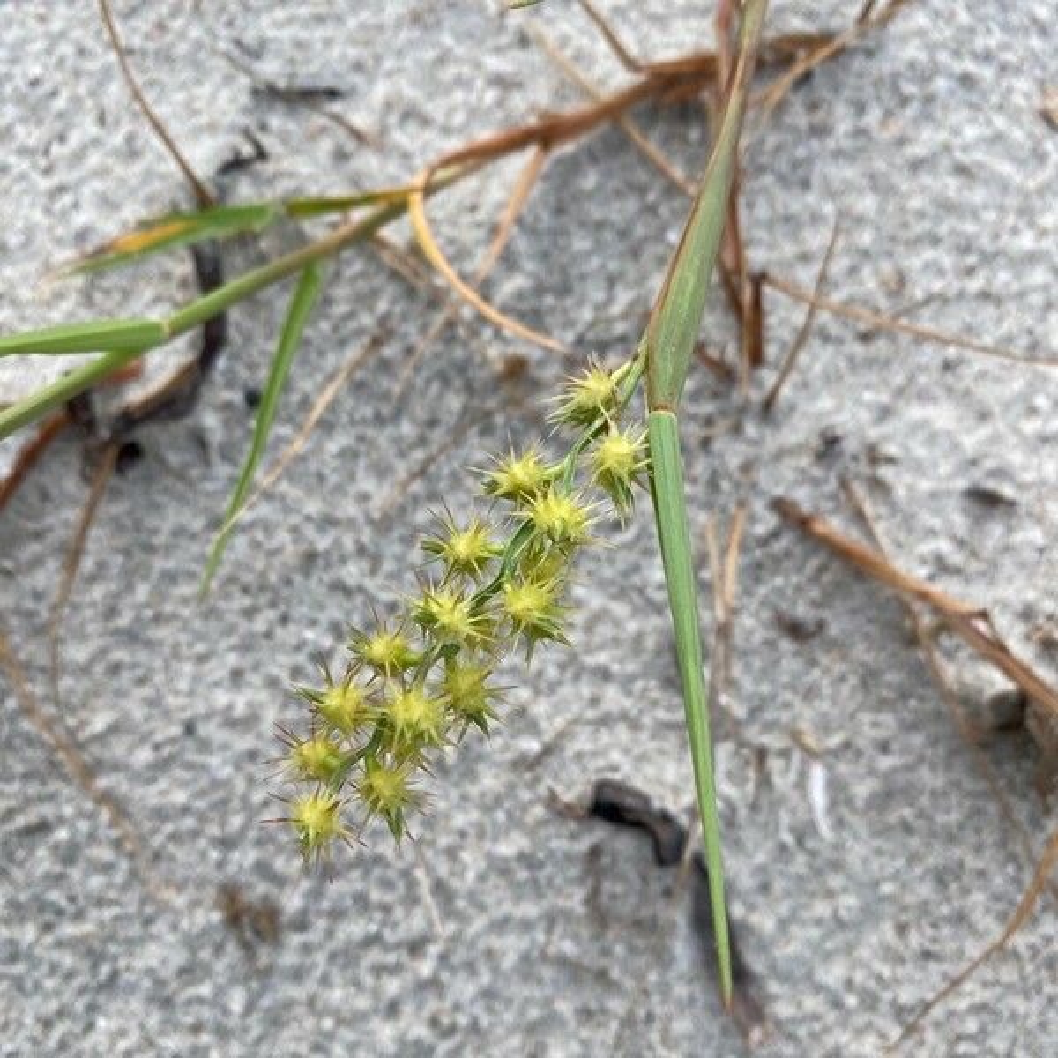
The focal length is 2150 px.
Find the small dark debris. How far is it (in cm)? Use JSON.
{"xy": [669, 854], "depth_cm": 31.4}
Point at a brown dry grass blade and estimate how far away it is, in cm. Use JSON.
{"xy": [76, 561], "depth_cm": 31.6}
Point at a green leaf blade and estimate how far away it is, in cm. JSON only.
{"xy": [690, 660], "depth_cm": 23.0}
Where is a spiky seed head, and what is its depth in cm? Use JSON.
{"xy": [619, 466], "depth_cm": 23.9}
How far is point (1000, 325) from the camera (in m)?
0.33
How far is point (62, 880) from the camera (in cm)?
31.1
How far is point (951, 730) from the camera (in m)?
0.32
